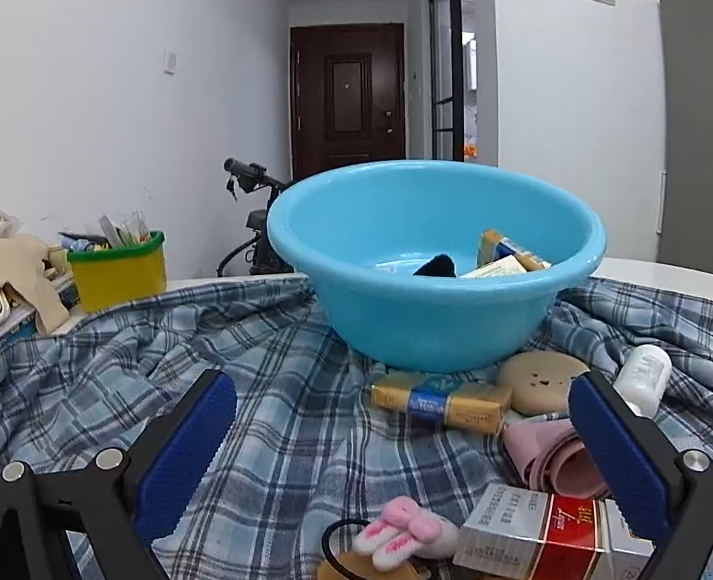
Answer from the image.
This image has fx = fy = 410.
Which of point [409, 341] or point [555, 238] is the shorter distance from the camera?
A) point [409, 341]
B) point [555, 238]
A
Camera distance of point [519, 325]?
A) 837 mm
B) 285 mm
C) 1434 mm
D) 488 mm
B
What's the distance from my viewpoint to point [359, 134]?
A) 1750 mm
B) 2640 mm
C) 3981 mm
C
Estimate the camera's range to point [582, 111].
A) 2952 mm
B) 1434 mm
B
